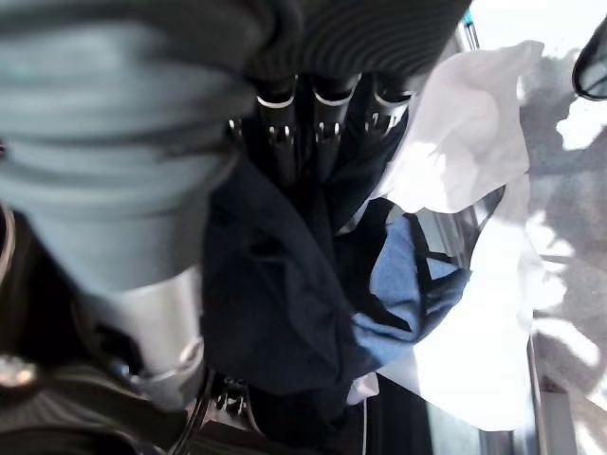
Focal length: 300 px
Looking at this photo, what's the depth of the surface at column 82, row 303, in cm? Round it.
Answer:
8 cm
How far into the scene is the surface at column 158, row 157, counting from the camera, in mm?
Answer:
57 mm
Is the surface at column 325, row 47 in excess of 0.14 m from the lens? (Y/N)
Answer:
N
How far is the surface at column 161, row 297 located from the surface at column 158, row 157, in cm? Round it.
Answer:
4 cm
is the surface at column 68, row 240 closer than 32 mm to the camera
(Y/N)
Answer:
N
